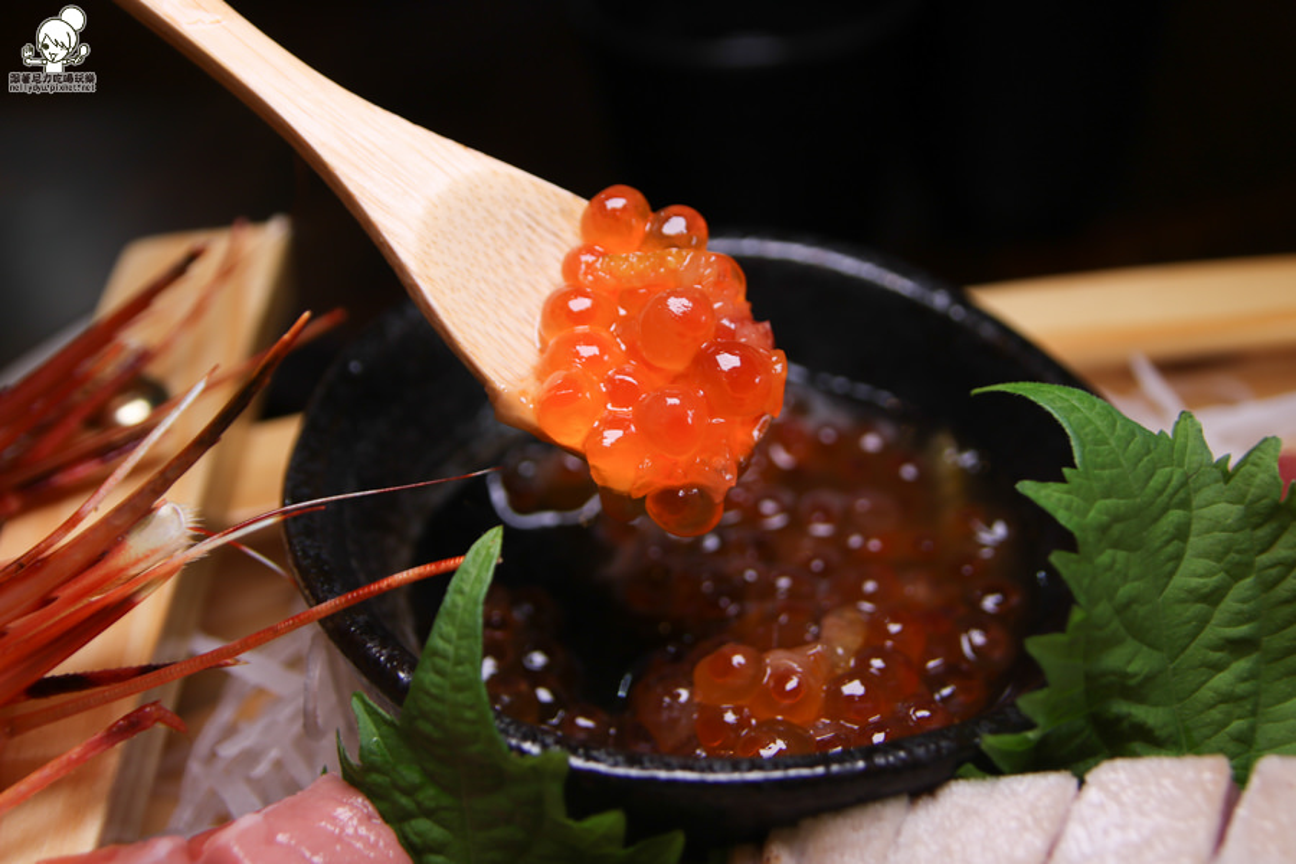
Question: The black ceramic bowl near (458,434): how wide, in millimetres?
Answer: Looks like 78 mm.

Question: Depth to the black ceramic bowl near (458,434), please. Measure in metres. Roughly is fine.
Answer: 0.17 m.

